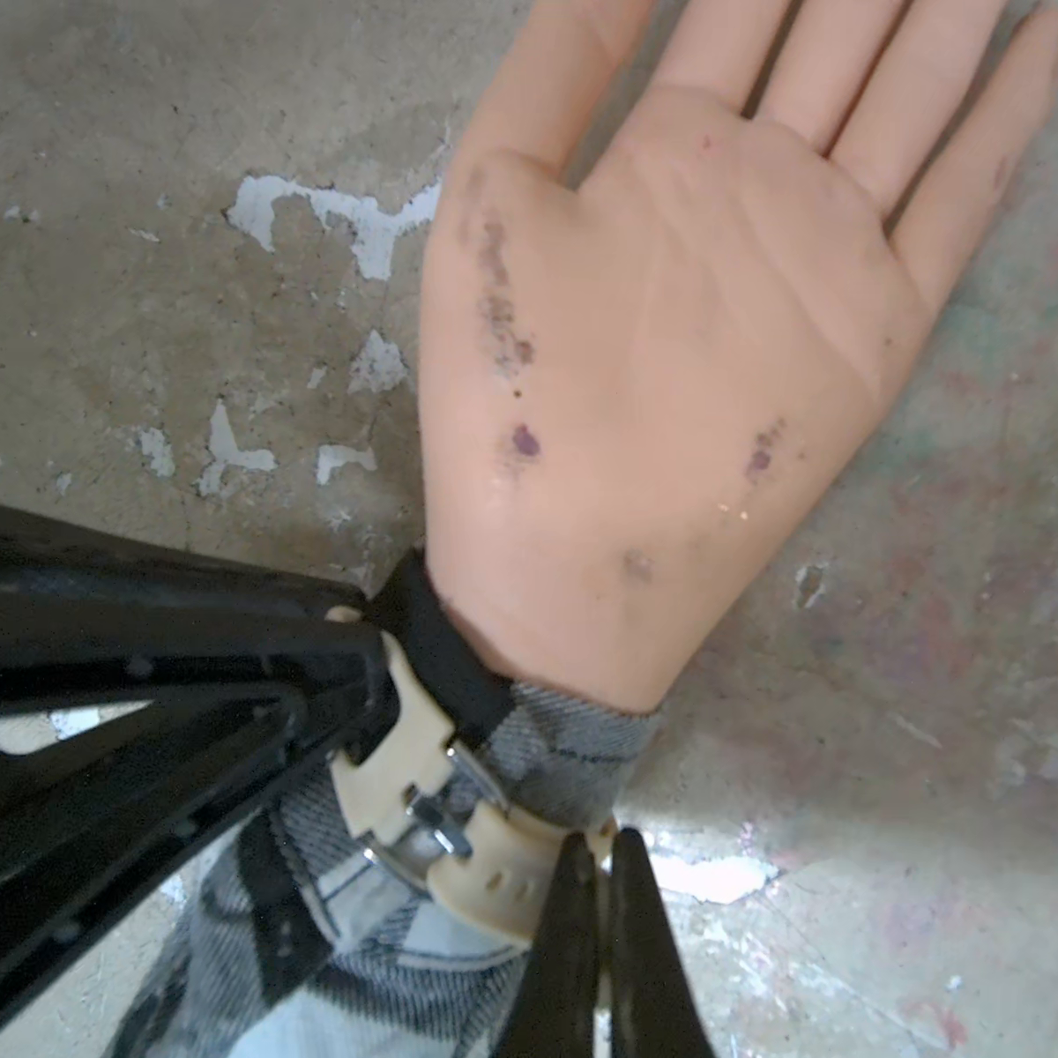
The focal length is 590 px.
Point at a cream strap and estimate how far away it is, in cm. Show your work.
Pixel: (484, 879)
Edges: (375, 862), (481, 765)
Span in pixels = sqrt((481 - 375)^2 + (862 - 765)^2) = 144 px
Physical span ≈ 2.3 cm
Depth = focal length * physical span / span in pixels = 590 * 2.3 / 144 = 9.4 cm
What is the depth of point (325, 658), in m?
0.09
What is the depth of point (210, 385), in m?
0.15
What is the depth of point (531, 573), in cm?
9.6
